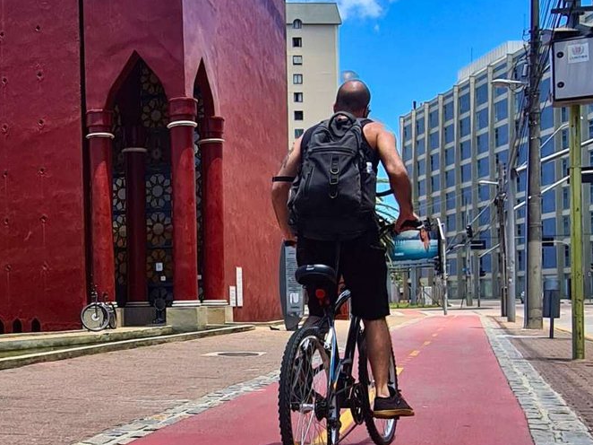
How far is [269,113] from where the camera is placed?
3403 cm

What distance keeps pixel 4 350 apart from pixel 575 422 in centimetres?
965

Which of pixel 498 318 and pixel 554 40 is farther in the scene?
pixel 498 318

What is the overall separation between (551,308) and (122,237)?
13.5 metres

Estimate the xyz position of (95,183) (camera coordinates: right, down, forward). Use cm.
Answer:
(-582, -114, 2279)

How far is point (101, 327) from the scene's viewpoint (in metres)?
21.6

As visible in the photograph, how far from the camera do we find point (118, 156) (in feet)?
86.9

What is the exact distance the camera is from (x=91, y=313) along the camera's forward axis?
70.9 feet

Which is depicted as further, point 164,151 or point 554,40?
point 164,151

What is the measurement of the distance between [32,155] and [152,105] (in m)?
4.72

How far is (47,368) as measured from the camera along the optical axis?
11.0m

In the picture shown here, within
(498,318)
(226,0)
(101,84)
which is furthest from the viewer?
(498,318)

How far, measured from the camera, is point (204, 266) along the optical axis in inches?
966

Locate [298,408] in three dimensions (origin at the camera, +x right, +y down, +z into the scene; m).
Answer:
(0.00, 0.92, 4.08)

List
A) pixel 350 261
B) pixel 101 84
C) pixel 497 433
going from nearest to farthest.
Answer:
pixel 350 261 < pixel 497 433 < pixel 101 84

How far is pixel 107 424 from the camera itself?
6.38 m

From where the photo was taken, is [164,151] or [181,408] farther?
[164,151]

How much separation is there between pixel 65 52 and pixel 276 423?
1963cm

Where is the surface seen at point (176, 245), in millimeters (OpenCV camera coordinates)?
(-3438, 645, 22810)

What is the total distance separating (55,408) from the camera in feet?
23.5

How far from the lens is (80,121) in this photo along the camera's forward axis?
23378mm

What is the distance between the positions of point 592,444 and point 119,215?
2209cm

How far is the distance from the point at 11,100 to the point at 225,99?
6953 mm
